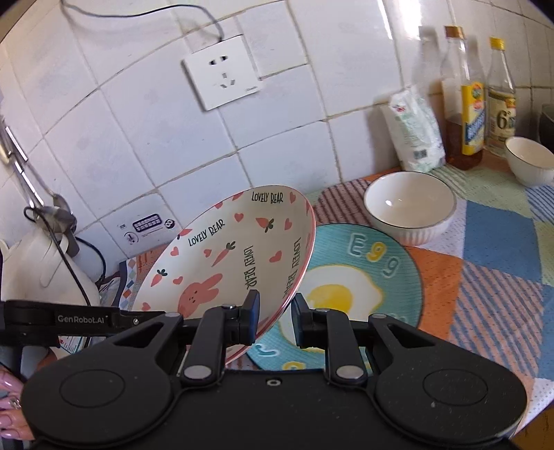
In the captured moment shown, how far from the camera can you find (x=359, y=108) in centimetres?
36.0

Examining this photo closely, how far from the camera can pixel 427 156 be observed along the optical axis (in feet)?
1.160

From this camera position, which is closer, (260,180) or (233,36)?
(233,36)

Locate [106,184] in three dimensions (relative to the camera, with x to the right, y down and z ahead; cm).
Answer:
(-29.4, -9.8, 38.0)

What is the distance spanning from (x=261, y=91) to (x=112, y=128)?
0.785 ft

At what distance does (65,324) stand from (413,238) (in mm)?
321

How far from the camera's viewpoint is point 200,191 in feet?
1.381

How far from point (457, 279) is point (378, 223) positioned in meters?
0.119

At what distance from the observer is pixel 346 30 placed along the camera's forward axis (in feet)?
0.903

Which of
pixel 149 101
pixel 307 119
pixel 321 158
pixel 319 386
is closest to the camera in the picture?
pixel 319 386

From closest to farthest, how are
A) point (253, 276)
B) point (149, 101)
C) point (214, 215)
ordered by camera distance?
point (253, 276)
point (214, 215)
point (149, 101)

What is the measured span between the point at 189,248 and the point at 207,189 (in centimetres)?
19.0

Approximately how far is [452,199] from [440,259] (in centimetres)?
7.5

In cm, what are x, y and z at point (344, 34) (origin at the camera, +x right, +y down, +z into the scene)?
(10.4, -30.3, 27.9)

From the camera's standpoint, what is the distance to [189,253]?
10.06 inches

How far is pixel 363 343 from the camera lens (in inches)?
3.43

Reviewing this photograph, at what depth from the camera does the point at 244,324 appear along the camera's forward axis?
0.097m

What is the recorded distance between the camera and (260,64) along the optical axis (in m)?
0.304

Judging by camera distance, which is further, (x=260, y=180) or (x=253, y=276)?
(x=260, y=180)

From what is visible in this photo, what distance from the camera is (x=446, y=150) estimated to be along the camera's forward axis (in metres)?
0.384

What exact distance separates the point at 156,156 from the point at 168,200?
83mm

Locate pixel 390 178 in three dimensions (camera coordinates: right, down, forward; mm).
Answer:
(162, -86, 324)

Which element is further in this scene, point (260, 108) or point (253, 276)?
point (260, 108)
